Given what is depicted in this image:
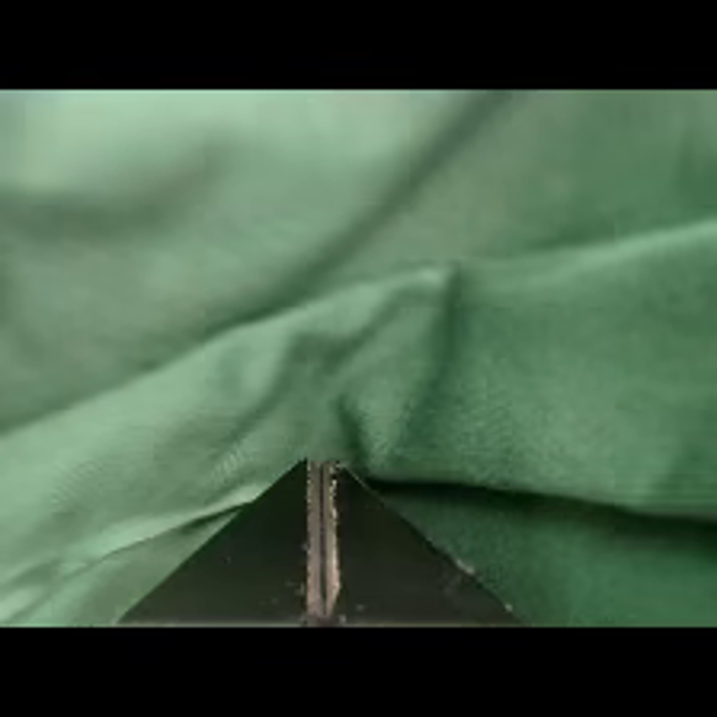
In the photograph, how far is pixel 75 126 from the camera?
155 millimetres

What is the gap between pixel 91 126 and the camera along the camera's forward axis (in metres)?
0.157

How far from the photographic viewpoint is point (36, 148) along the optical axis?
0.153 metres

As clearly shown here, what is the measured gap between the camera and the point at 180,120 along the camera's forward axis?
16.7 centimetres

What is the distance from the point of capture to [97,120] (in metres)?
0.157

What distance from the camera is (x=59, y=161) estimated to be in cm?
15.6

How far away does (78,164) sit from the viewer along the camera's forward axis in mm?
158
